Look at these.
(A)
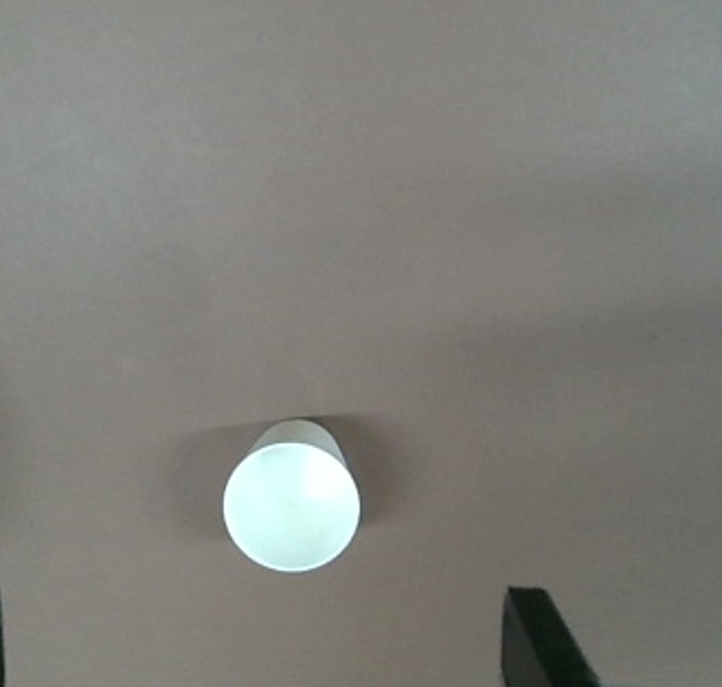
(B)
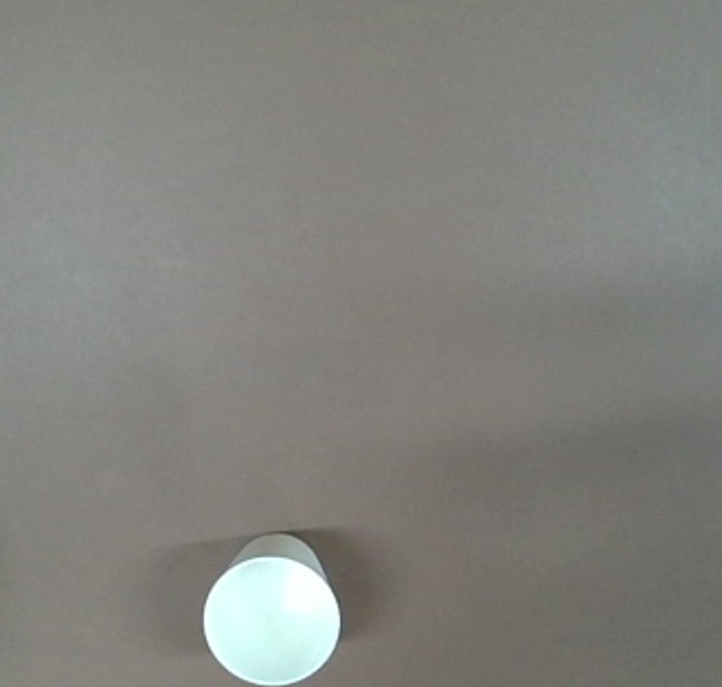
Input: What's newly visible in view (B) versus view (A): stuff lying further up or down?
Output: up
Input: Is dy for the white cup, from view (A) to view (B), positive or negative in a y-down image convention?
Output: positive
